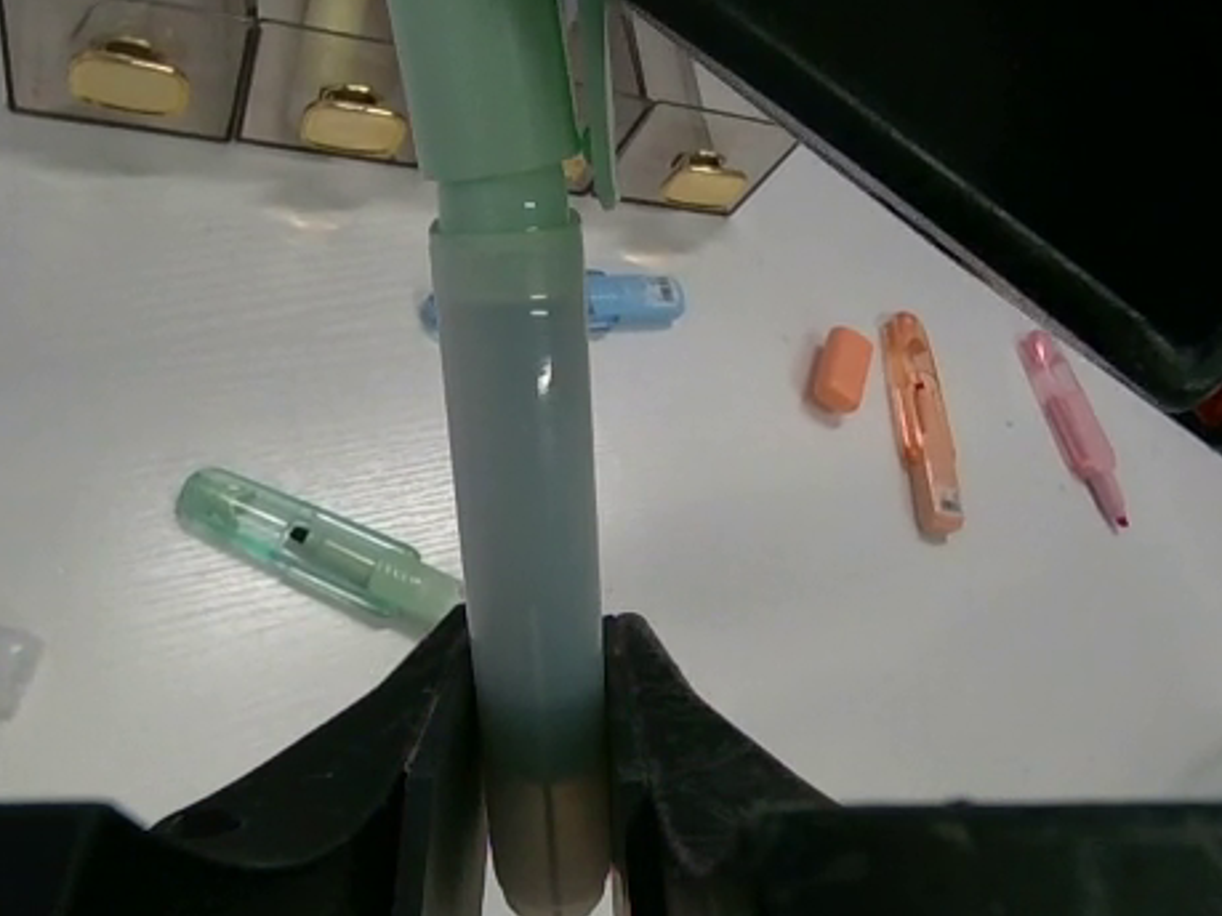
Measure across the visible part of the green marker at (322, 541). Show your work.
Physical span ≈ 2.8 cm
Endpoints: (303, 587), (335, 514)
Apparent span = √((335 - 303)² + (587 - 514)²) = 80 px
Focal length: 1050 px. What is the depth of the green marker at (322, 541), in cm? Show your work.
Distance = focal length × physical span / apparent span = 1050 × 2.8 / 80 = 36.8 cm
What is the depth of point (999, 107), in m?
0.072
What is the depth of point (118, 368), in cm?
36.1
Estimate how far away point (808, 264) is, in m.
0.526
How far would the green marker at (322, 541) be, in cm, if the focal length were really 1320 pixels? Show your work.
Distance = focal length × physical span / apparent span = 1320 × 2.8 / 80 = 46.2 cm
